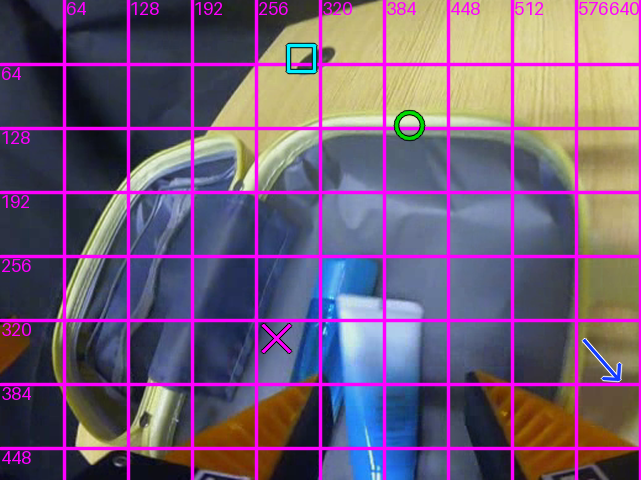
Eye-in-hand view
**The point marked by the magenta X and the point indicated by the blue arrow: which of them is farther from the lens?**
point marked by the magenta X

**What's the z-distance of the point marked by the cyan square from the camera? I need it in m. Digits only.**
0.467

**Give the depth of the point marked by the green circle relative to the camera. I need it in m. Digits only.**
0.218

